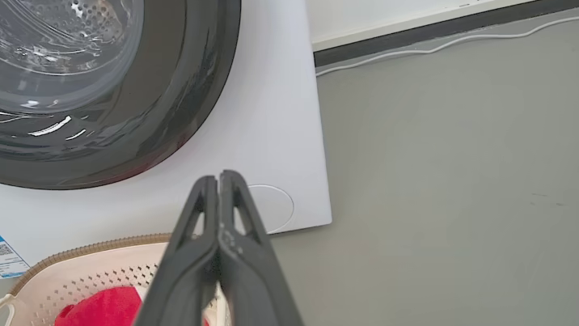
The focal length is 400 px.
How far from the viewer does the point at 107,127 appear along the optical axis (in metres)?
0.481

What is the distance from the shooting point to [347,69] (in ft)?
4.103

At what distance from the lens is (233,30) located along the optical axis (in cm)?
41.2

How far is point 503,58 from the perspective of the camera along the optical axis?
3.825 ft

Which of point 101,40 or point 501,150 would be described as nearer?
point 101,40

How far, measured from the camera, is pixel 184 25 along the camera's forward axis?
16.15 inches

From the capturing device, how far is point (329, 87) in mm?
1181

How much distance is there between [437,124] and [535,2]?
0.646 meters

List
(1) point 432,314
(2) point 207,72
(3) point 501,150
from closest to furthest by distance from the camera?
1. (2) point 207,72
2. (1) point 432,314
3. (3) point 501,150

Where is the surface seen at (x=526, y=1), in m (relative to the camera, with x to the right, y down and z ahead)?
(0.688, -0.479, 1.291)

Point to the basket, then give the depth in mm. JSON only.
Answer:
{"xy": [76, 279], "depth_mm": 584}

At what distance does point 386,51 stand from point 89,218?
1.026 m

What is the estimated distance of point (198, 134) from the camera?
559mm

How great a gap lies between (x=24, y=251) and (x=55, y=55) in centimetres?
42.5

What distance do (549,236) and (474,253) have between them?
0.121 metres

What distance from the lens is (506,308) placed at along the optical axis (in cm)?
61.7

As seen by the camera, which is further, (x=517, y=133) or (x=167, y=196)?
(x=517, y=133)

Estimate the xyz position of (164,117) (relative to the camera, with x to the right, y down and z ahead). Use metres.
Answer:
(-0.155, -0.056, 0.476)
